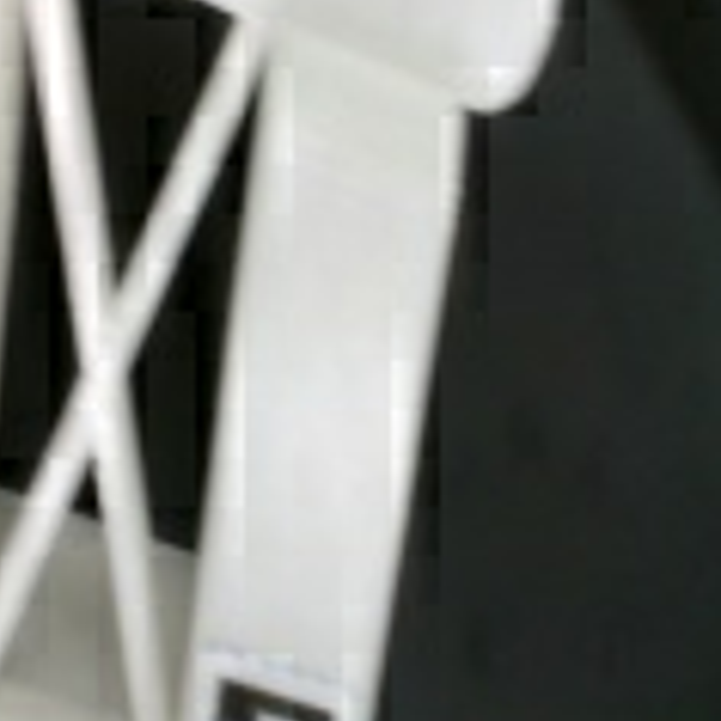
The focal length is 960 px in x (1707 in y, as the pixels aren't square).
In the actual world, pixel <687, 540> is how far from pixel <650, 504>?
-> 1.3 cm.
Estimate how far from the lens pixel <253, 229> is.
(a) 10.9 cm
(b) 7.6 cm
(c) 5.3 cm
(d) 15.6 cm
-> d
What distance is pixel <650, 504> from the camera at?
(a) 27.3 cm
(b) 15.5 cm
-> a
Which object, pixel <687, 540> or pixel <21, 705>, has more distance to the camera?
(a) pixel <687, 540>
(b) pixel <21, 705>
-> a
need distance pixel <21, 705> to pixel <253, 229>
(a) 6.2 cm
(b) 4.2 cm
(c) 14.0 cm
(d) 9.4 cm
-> a
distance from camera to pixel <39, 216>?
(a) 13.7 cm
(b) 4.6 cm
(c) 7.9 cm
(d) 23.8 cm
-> d
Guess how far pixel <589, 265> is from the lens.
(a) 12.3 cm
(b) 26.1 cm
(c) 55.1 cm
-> b
